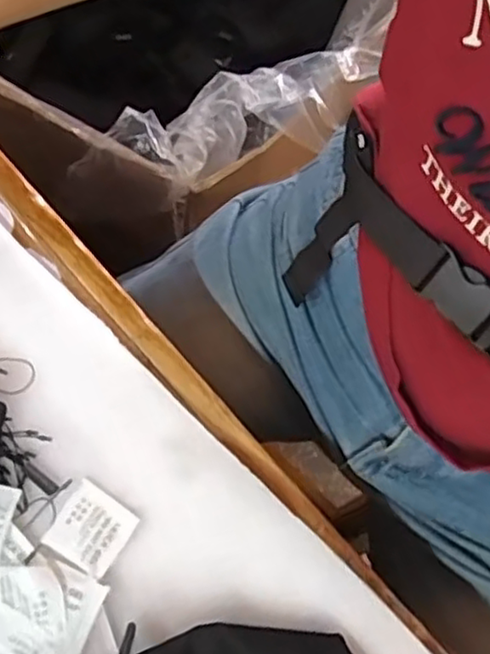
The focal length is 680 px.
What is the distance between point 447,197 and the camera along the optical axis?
31.5cm

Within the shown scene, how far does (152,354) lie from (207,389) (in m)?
0.04

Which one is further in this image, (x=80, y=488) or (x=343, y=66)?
(x=343, y=66)

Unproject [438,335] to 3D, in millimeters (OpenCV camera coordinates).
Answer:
(97, 3, 348)

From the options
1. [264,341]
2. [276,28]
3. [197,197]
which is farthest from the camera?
[276,28]

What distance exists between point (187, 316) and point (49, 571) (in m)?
0.20

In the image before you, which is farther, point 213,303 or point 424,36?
point 213,303

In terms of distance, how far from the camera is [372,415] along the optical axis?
0.42m

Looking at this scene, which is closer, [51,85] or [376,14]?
[376,14]

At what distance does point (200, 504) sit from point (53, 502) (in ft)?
0.28

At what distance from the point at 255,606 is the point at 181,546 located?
5.1 cm

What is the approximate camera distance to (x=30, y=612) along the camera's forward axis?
0.38m

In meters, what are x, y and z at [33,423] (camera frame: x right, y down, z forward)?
(-0.126, 0.057, 0.408)

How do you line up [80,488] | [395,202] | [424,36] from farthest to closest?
[80,488] → [395,202] → [424,36]

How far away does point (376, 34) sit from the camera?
0.69m

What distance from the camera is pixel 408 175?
1.111ft

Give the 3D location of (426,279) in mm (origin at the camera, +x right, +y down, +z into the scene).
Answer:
(92, -25, 348)

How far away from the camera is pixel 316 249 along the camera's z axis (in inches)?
16.73

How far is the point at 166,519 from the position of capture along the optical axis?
15.62 inches

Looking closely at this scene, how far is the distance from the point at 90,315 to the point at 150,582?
15.8 centimetres

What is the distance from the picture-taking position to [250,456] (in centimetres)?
41.6

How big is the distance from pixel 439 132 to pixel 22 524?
303 mm

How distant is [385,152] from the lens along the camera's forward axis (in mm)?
361
